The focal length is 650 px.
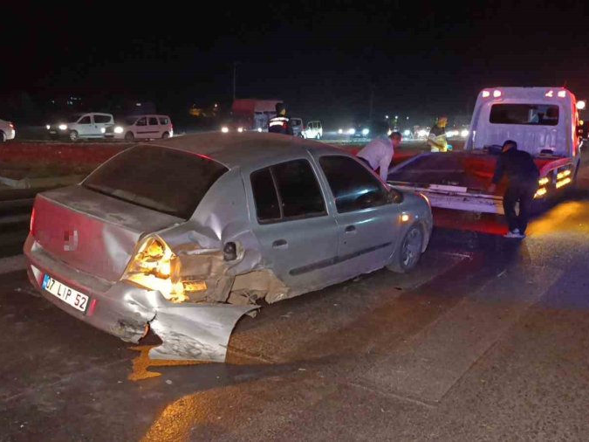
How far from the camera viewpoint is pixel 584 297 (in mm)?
6903

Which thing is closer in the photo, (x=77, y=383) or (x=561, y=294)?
(x=77, y=383)

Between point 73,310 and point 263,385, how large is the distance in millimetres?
1491

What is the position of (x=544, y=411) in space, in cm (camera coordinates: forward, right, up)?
(425, 159, -122)

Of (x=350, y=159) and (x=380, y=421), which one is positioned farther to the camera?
(x=350, y=159)

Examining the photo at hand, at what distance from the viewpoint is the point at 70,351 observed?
479cm

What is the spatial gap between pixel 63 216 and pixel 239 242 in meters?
1.35

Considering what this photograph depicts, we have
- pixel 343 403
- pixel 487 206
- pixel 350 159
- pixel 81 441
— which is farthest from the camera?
pixel 487 206

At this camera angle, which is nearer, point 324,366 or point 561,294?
point 324,366

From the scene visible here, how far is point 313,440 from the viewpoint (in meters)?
3.73

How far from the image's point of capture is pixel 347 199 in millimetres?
6279

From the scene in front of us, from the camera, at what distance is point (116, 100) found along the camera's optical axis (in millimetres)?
69339

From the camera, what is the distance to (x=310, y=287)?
584 centimetres

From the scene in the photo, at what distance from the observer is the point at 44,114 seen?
55802 mm

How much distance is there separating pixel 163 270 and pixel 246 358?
951 millimetres

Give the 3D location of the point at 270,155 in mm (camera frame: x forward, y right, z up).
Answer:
(5625, -211, 567)

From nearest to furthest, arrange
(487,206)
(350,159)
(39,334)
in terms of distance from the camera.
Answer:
(39,334), (350,159), (487,206)

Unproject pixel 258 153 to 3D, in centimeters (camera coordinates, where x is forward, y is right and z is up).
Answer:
(560, -31, 58)

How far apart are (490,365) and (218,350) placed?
205 centimetres

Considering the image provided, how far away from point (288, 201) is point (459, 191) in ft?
18.7

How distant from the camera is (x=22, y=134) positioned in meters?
39.4

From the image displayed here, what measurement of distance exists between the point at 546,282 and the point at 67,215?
527cm

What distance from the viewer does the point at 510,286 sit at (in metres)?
7.23
